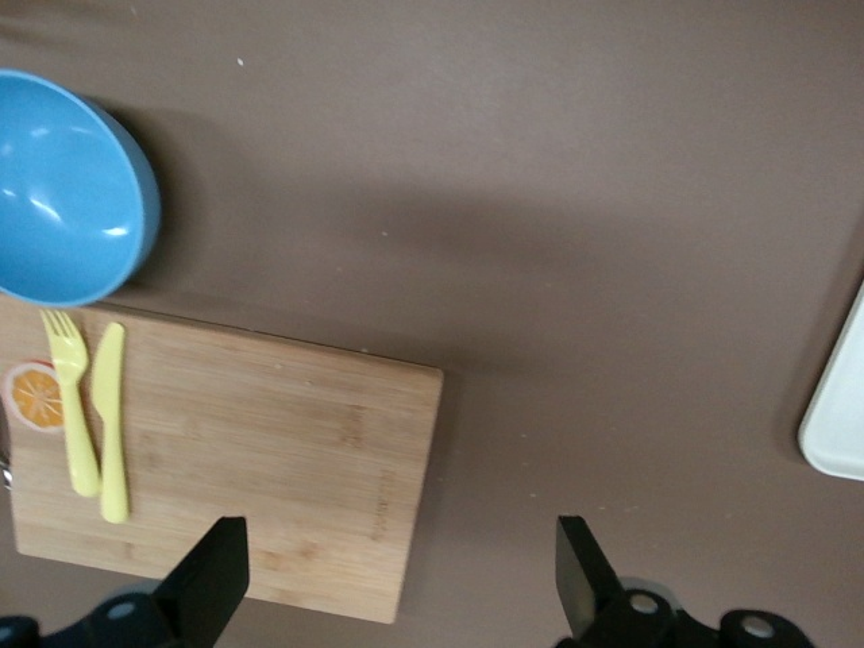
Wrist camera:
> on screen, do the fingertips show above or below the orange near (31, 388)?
below
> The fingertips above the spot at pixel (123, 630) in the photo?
yes
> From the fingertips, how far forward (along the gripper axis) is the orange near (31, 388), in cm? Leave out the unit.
22.2
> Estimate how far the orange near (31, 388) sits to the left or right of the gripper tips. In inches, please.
left 11.5
